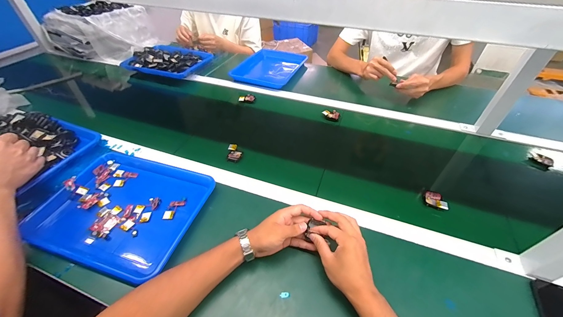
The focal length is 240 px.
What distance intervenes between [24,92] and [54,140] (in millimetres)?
467

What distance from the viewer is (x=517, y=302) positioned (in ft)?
1.325

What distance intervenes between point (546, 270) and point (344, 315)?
34.6 centimetres

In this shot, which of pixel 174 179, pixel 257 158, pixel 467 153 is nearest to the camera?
pixel 174 179

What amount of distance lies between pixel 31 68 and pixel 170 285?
4.546ft

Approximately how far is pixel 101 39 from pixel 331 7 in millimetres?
1231

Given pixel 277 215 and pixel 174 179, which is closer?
pixel 277 215

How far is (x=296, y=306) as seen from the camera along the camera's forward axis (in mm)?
401

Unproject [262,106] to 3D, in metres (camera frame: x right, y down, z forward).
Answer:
(-0.066, -0.187, 0.848)

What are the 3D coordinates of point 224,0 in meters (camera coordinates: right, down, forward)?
(-0.082, -0.226, 0.342)

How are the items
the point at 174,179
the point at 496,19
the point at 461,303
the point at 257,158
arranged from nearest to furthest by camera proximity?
1. the point at 496,19
2. the point at 461,303
3. the point at 174,179
4. the point at 257,158

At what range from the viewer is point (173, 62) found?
972 millimetres

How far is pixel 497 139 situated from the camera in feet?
2.290

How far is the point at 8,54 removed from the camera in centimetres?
140.7

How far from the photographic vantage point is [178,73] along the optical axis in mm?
923

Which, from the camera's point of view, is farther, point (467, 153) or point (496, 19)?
point (467, 153)

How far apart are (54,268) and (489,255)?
32.00 inches

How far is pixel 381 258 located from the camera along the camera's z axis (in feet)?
1.532

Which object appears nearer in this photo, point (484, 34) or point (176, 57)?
point (484, 34)

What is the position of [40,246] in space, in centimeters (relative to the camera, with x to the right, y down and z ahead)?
(-46.6, 17.0, 46.2)

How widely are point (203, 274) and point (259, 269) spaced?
0.336 ft

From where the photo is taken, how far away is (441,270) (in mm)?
431

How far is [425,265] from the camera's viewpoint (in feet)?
1.441
